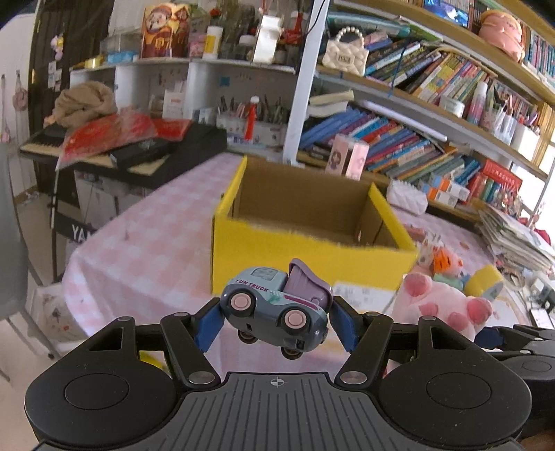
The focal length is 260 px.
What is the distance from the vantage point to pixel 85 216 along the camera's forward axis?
1.146 metres

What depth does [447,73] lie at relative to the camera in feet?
1.802

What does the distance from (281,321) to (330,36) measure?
0.777 meters

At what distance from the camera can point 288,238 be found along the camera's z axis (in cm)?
25.8

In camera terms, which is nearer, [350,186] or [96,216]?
[350,186]

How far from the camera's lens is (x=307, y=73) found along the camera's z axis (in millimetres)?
604

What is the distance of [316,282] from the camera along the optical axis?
131 millimetres

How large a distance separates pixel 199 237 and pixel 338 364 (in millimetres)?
280

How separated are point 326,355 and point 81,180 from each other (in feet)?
4.756

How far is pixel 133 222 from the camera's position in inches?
15.84

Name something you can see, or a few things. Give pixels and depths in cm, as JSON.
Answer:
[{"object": "yellow box", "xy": [305, 243], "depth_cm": 26.1}, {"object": "keyboard", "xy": [167, 156], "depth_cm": 61.4}, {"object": "toy truck", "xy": [276, 309], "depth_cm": 11.6}]

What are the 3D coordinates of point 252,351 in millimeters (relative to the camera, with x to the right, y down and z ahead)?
(-32, 135, 291)

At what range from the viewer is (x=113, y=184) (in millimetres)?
1002

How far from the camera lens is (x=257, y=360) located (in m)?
0.300

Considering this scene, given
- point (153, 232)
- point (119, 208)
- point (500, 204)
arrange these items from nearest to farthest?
point (153, 232), point (500, 204), point (119, 208)

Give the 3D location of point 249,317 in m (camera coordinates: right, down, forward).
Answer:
(-0.014, 0.037, 0.119)

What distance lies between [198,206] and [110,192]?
0.855m

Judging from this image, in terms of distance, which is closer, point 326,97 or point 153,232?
point 153,232
